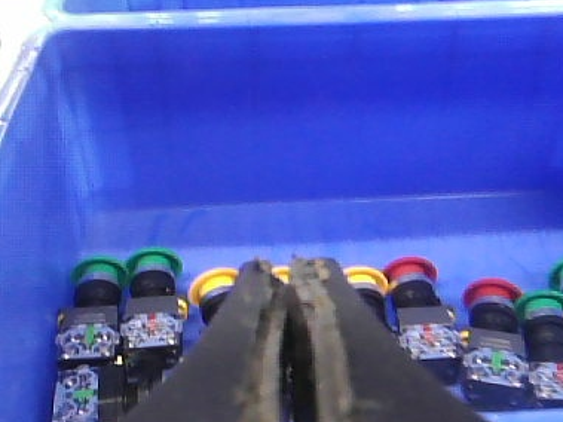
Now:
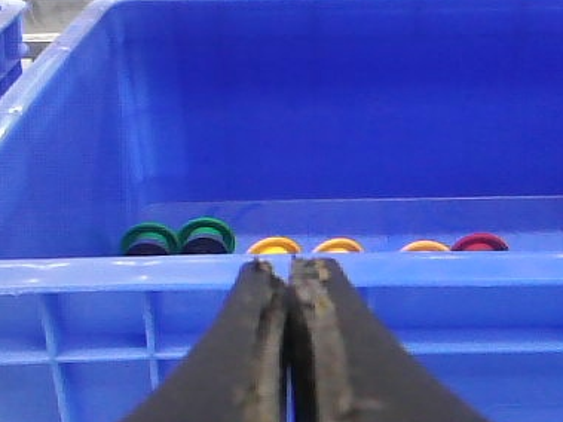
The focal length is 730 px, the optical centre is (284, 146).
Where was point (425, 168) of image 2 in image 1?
[362, 173]
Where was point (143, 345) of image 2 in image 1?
out of view
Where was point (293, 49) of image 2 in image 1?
[233, 72]
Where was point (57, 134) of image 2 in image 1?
[2, 218]
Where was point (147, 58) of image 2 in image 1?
[87, 83]
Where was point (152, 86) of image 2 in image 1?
[93, 108]
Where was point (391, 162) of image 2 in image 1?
[330, 169]
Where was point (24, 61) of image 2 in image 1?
out of view
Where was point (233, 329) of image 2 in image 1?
on the gripper
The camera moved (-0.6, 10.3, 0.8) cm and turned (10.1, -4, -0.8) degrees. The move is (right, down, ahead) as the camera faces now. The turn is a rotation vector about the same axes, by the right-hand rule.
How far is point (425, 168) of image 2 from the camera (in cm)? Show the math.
Same point in image 1: (362, 173)
Lens distortion: small
With the camera's turn undone = (362, 173) rotated by (-10.1, 4, 0.8) degrees = (415, 307)
Shift in y = 307 - 168 = 139 px
Pixels from centre = 307 - 146 = 161 px
Depth = (focal length * move down - pixels from centre * move ahead) / shift = (730 * 10.3 - 161 * 0.8) / 139 = (7519 - 128.8) / 139 = 7390.2 / 139 = 53.2 cm
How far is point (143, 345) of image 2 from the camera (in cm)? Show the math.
Same point in image 1: out of view, so can't triangulate
Depth: about 21.7 cm
